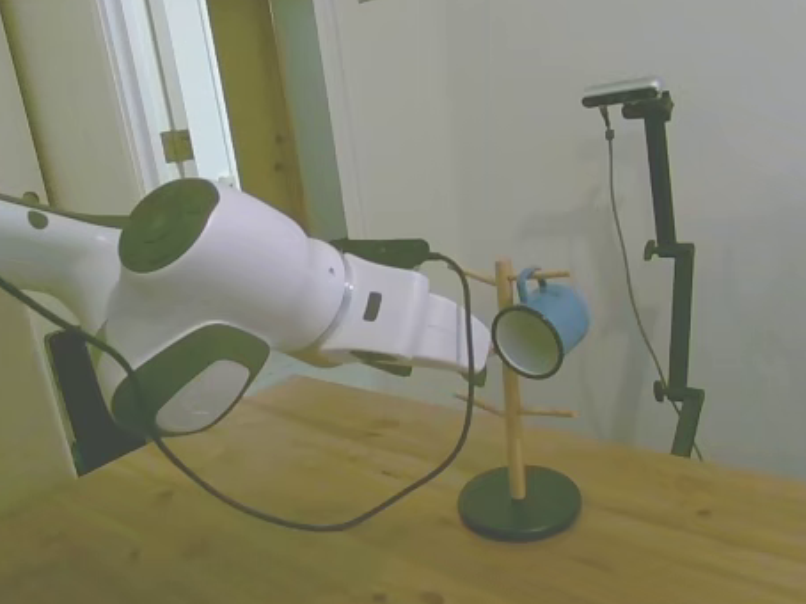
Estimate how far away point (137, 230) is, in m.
0.426
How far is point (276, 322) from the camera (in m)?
0.460
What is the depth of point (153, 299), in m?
0.426
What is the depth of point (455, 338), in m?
0.515
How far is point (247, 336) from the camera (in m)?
0.471
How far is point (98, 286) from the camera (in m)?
0.498
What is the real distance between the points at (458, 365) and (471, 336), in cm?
2.5
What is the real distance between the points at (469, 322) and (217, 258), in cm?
20.3
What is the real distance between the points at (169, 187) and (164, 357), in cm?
11.0
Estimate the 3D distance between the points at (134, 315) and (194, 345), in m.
0.042
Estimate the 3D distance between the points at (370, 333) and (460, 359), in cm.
7.4
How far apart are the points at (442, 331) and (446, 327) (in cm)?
0.4
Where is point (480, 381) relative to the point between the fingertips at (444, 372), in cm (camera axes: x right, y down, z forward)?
3.0, 0.4, -4.3
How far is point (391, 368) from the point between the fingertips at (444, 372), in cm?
5.3
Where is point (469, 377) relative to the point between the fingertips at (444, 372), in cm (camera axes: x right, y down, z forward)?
1.7, -0.3, -7.0
